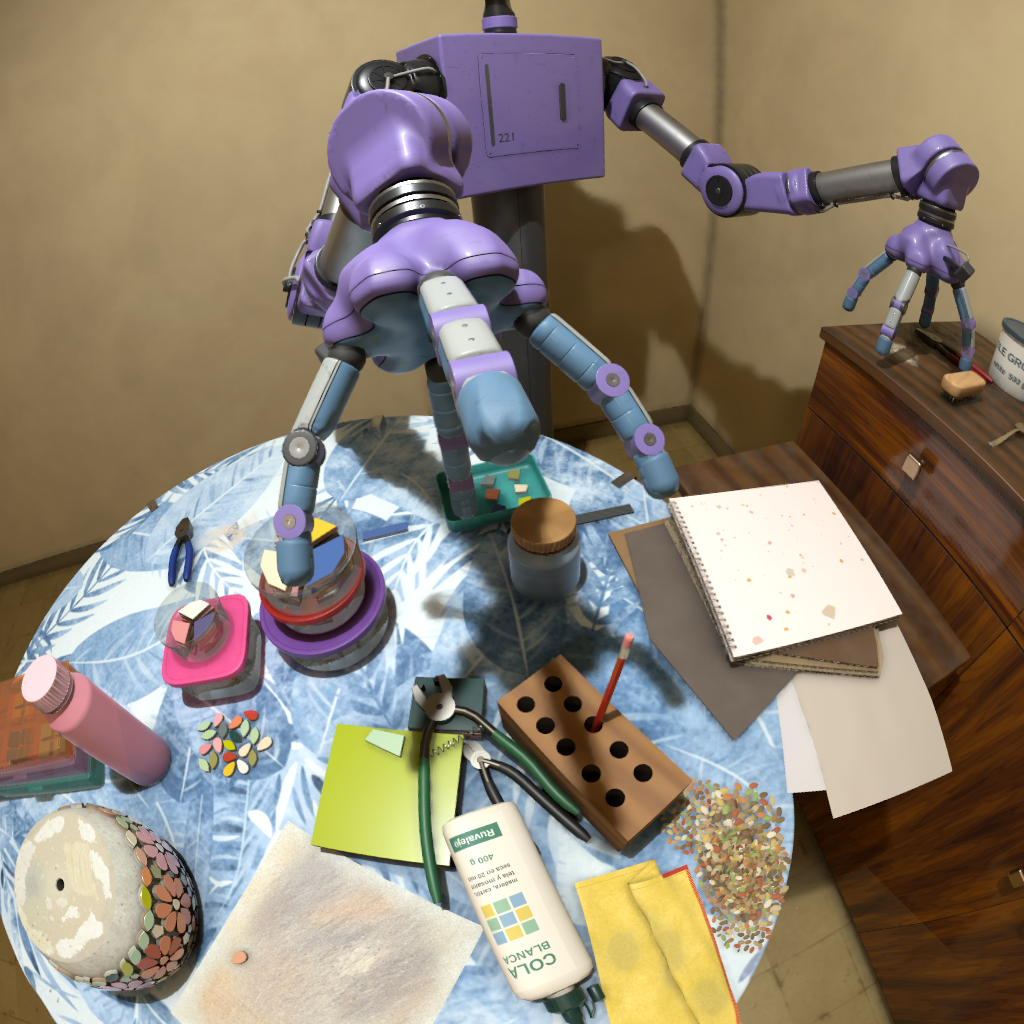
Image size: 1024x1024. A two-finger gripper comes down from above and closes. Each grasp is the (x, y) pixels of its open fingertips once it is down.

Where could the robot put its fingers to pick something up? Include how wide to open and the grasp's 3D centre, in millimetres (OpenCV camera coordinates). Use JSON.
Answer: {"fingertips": [[505, 542], [584, 539]], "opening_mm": 90, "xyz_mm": [38, 33, 600]}

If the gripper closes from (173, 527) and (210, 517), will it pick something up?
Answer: No

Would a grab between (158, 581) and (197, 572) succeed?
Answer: No

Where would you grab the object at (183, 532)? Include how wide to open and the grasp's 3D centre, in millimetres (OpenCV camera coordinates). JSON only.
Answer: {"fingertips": [[167, 558], [202, 546]], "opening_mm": 67, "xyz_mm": [-518, 64, 720]}

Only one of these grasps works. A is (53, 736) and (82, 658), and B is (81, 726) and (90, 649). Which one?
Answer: A

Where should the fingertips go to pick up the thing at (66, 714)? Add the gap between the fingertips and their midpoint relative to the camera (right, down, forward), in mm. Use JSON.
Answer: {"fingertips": [[43, 726], [78, 666]], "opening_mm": 75, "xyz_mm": [-441, 180, 356]}

